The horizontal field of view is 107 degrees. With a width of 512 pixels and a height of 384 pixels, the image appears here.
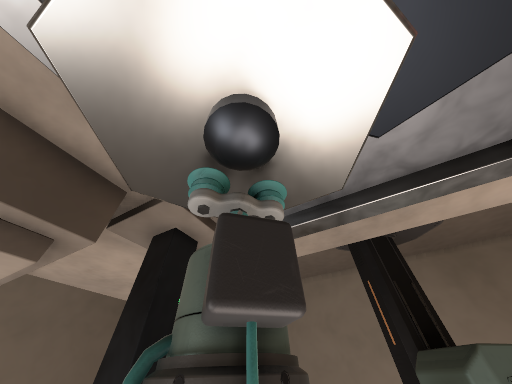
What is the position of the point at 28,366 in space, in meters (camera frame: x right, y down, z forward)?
(-1.455, 1.116, 1.214)

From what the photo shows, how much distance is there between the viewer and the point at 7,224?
20.2 centimetres

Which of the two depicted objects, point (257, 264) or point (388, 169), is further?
point (388, 169)

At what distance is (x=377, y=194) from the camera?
27.7 cm

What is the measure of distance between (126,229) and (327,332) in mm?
1974

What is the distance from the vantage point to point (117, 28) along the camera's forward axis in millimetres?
106

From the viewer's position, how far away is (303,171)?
7.20 inches

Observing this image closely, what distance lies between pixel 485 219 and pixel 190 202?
206.8 centimetres

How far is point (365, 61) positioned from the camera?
0.395 ft

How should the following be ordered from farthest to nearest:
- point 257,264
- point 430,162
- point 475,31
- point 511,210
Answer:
1. point 511,210
2. point 430,162
3. point 475,31
4. point 257,264

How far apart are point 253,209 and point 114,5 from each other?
0.136m

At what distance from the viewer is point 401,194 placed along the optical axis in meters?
0.265

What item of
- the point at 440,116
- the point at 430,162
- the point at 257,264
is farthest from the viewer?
the point at 430,162

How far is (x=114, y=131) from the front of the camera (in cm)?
14.9

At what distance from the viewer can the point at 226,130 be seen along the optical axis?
0.403 ft

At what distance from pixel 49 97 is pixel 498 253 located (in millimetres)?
2504

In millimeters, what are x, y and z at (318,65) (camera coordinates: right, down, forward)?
(40, -81, 121)

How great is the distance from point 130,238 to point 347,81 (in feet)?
1.361

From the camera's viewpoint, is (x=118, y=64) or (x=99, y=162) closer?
(x=118, y=64)

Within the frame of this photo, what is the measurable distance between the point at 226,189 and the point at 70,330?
2.154 m

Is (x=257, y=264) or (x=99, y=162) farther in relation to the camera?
(x=99, y=162)

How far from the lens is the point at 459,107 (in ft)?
0.676

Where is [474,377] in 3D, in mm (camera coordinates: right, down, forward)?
(503, 427, 436)
